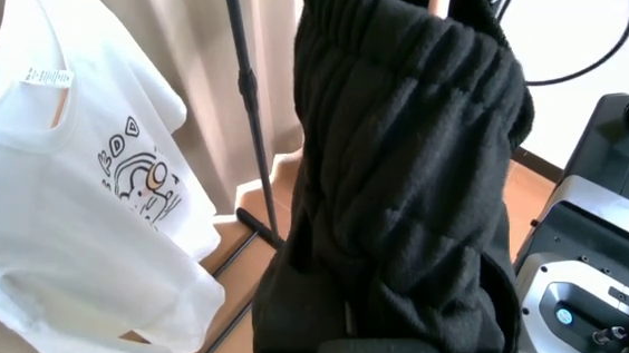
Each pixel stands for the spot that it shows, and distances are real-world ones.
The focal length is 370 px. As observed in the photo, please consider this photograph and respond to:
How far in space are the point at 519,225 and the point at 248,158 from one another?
109.1 centimetres

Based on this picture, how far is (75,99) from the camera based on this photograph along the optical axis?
0.43m

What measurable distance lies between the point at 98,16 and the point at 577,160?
0.72 meters

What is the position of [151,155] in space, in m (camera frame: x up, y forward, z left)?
(0.037, 0.640, 0.281)

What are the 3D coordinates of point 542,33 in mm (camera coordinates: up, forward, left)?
(470, 1168, -751)

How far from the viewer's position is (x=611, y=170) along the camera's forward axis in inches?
19.24

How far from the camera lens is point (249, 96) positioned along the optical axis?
2.278ft

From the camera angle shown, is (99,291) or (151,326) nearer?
(99,291)

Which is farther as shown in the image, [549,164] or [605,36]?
[549,164]

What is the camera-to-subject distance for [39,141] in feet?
1.19

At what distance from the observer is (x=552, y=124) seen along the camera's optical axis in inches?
53.51

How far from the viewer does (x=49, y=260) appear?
0.36 metres

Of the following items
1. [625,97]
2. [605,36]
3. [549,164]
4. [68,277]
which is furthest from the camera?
[549,164]

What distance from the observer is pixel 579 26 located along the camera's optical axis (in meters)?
1.08

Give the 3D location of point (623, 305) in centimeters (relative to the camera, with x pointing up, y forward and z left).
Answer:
(-14.9, 39.9, -35.6)

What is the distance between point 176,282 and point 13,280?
0.40 metres

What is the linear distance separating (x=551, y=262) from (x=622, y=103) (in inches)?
12.00

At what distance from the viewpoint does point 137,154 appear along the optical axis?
607mm

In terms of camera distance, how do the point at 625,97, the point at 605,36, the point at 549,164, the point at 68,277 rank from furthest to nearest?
the point at 549,164
the point at 605,36
the point at 625,97
the point at 68,277

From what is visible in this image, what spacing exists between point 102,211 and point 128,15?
36.1 cm

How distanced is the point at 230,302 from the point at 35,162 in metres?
0.98

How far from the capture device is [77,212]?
40.8 cm
